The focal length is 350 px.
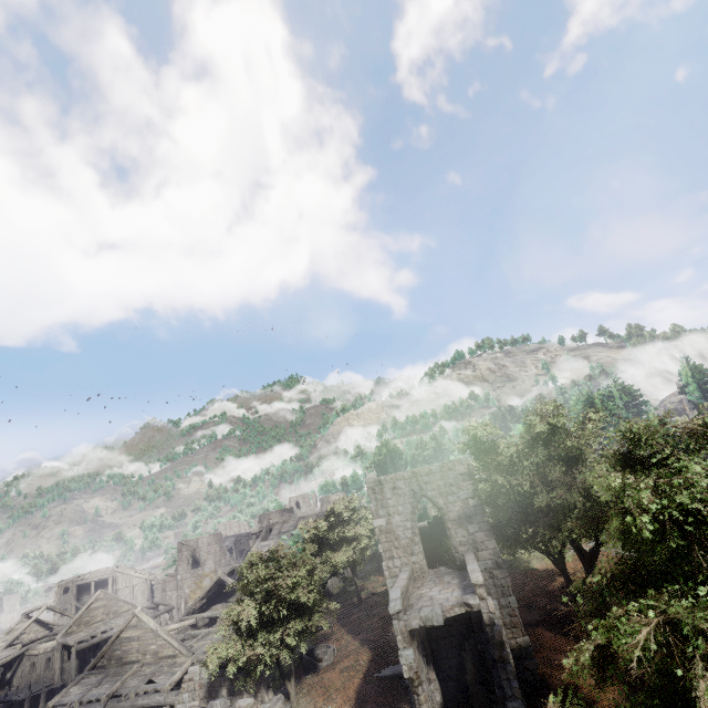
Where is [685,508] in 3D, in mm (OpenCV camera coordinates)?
(5776, 2691, 6172)

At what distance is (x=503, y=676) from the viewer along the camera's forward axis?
12875mm

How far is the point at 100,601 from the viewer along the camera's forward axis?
38844mm

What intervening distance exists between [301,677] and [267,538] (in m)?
26.1

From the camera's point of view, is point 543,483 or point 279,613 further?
point 279,613

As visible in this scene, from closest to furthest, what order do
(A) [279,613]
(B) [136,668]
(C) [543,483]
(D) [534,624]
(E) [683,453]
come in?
(E) [683,453]
(C) [543,483]
(A) [279,613]
(D) [534,624]
(B) [136,668]

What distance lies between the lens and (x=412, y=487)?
19.9m

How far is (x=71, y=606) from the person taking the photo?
52781 millimetres

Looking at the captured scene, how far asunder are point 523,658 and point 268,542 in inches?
1311

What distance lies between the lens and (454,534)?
61.2ft

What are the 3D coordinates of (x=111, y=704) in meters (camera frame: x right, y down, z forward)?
(-14.52, 20.94, 21.17)

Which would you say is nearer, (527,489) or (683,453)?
(683,453)

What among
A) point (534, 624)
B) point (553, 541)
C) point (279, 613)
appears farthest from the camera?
point (534, 624)

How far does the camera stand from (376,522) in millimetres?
19688

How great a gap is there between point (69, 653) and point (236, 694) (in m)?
32.8

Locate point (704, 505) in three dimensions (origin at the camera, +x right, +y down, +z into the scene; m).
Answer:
(5.92, 2.55, 5.98)

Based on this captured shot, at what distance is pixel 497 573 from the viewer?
696 inches

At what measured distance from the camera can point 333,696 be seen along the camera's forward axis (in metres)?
18.5

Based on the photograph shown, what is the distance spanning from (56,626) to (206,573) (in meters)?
17.9

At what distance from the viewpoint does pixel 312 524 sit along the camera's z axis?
3259 centimetres

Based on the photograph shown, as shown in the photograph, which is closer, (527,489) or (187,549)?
(527,489)

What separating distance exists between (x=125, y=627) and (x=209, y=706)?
21688 millimetres

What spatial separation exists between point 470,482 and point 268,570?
1204 cm
